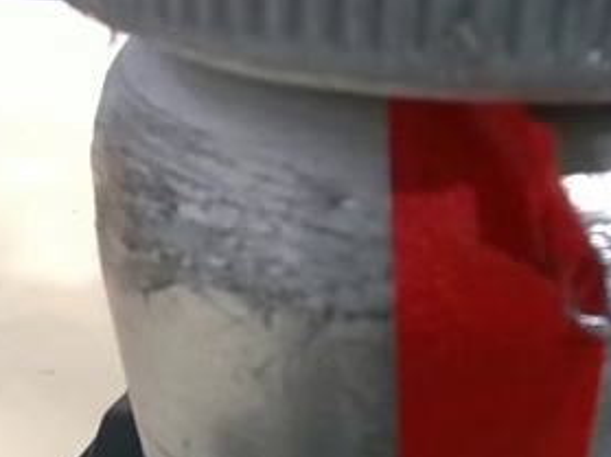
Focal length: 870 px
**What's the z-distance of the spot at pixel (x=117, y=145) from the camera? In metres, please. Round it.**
Measured from the camera, the spot at pixel (x=117, y=145) is 0.06 m away.

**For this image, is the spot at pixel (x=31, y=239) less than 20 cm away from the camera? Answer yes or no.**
no

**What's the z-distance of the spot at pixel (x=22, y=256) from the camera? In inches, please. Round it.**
The depth of the spot at pixel (x=22, y=256) is 14 in.

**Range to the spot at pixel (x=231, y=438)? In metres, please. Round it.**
In camera coordinates, the spot at pixel (x=231, y=438) has a depth of 0.05 m.

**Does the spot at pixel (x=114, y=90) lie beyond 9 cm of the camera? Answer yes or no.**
no

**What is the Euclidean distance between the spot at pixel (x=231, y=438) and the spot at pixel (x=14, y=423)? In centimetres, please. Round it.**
Measured point to point, the spot at pixel (x=231, y=438) and the spot at pixel (x=14, y=423) are 24 cm apart.

